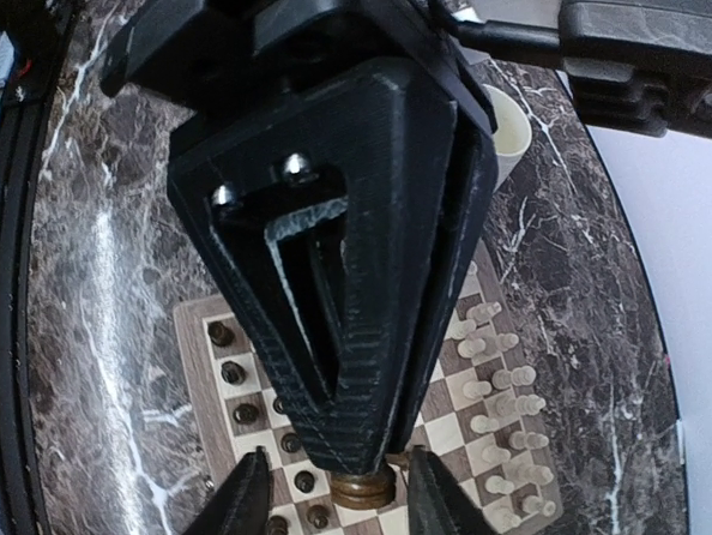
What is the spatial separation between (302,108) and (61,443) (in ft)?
1.165

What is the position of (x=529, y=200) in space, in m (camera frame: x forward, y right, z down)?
(0.448, 0.203, -0.077)

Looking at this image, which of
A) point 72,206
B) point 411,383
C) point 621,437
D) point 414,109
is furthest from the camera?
point 621,437

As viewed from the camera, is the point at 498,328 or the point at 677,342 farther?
the point at 677,342

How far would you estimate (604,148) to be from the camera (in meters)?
0.525

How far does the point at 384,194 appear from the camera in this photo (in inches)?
2.62

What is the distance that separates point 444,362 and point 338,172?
0.956 feet

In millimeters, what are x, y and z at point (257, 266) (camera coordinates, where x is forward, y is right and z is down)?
(90, -22, 0)

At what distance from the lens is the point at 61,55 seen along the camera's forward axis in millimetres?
381

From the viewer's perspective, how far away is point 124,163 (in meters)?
0.356

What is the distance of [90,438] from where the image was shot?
0.894ft

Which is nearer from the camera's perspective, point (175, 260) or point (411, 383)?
point (411, 383)

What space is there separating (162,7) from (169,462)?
32.6cm

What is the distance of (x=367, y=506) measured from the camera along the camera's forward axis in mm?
84

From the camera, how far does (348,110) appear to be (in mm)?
65

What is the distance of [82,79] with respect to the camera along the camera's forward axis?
14.79 inches

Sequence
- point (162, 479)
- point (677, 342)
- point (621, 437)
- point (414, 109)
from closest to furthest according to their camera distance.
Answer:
point (414, 109) < point (162, 479) < point (621, 437) < point (677, 342)

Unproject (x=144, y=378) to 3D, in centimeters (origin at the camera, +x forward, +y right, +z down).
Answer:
(30.1, -17.4, 9.3)

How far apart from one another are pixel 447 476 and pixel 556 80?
0.647m

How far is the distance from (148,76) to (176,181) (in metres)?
0.027

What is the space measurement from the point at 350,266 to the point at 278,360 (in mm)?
29

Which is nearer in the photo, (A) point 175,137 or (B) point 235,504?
(B) point 235,504

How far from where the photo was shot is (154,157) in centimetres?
36.5
